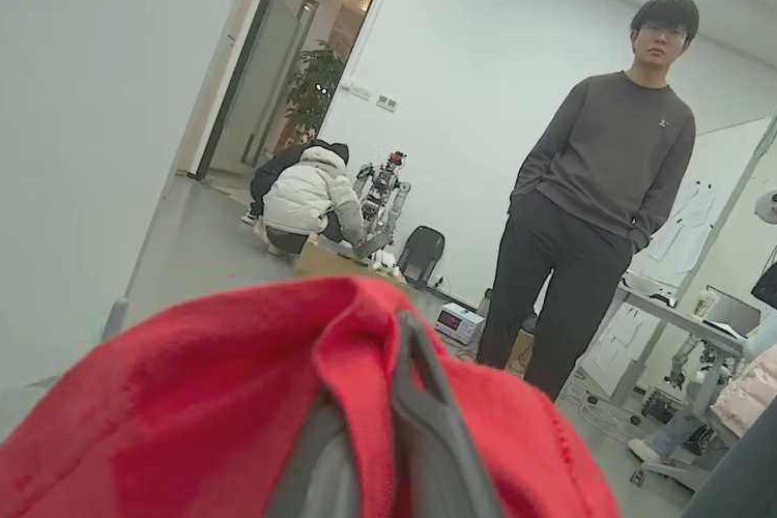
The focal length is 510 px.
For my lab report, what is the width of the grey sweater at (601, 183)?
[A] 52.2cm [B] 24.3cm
A
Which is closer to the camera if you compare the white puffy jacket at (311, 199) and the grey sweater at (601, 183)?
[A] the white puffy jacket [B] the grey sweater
B
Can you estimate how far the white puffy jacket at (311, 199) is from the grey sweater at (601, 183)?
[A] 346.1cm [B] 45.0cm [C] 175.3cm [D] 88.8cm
C
